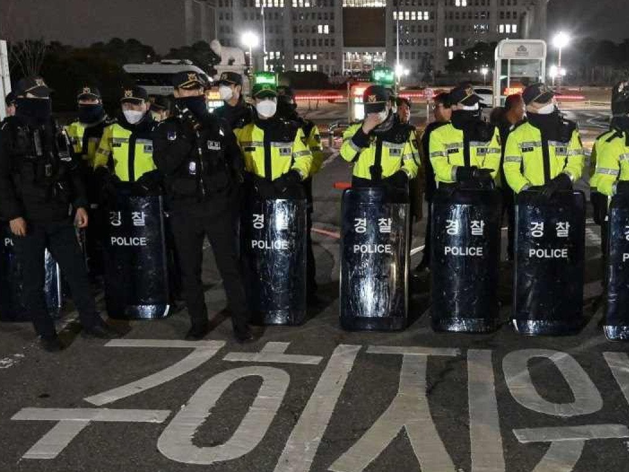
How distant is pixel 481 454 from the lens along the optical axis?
440cm

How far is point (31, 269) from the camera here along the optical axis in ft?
21.5

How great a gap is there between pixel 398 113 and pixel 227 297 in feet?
10.9

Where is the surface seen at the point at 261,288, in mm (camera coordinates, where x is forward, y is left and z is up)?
(6969, 449, -451)

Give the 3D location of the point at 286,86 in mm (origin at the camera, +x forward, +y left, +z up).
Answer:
(12339, 414, 2263)

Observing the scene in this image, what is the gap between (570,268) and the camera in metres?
6.27

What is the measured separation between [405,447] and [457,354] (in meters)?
1.69

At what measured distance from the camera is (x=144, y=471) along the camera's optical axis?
4.39 m

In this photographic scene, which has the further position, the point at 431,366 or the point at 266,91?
the point at 266,91

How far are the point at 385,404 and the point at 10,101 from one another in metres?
3.97

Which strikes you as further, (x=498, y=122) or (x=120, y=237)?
(x=498, y=122)

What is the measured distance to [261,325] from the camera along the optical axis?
6988 mm

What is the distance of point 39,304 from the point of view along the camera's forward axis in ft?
21.2

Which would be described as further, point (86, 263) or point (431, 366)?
point (86, 263)

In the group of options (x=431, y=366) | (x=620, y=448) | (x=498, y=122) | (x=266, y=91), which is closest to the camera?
(x=620, y=448)

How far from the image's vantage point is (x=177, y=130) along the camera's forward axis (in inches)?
246

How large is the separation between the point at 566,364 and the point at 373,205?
1.99 meters

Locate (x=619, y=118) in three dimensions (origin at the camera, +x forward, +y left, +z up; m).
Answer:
(6.27, -2.46, 0.95)

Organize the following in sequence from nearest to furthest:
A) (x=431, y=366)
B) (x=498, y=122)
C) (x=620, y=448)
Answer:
(x=620, y=448), (x=431, y=366), (x=498, y=122)

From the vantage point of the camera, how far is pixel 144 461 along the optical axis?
451 centimetres

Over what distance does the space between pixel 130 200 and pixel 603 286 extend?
4255 mm

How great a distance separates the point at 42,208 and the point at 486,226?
11.4 ft

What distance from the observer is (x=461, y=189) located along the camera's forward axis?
253 inches
